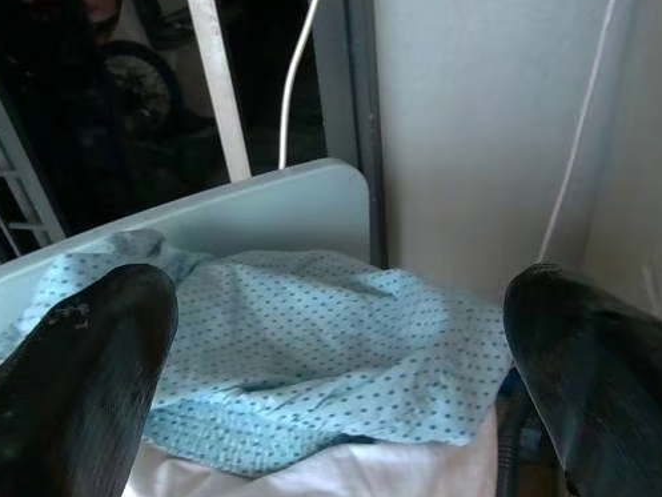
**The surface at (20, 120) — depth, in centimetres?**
~103.8 cm

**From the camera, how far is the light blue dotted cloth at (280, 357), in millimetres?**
~299 mm

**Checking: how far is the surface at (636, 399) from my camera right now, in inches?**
~2.6 in

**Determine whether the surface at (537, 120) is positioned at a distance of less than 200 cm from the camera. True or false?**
true

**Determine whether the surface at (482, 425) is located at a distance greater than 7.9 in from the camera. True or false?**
true

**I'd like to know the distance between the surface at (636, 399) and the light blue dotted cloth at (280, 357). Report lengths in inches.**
~9.7 in

